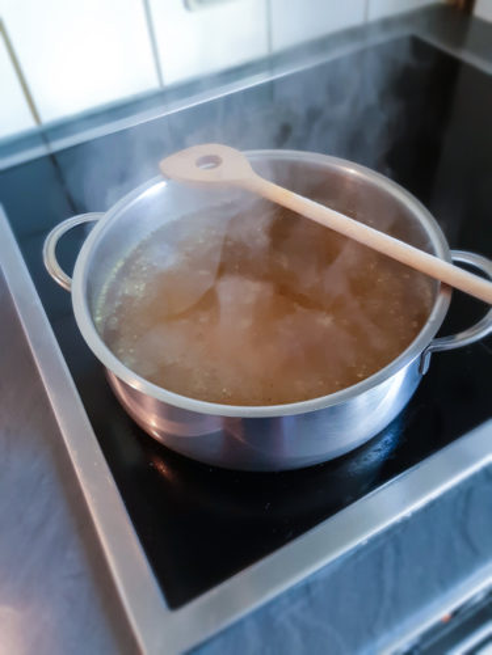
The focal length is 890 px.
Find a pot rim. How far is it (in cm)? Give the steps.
Location: (261, 409)
Edges: (80, 328), (450, 260)
Size in the image = sqrt((450 - 80)^2 + (328 - 260)^2) = 376 px
True size ≈ 23.6 cm
Depth = focal length * true size / size in the image = 890 * 23.6 / 376 = 55.9 cm
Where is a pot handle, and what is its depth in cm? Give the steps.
Location: (54, 243)
Edges: (51, 277), (79, 214)
Size in the image = sqrt((79 - 51)^2 + (277 - 214)^2) = 69 px
True size ≈ 4.8 cm
Depth = focal length * true size / size in the image = 890 * 4.8 / 69 = 61.9 cm
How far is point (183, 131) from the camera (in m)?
0.841
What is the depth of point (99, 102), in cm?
85.3
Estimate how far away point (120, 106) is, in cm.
86.4
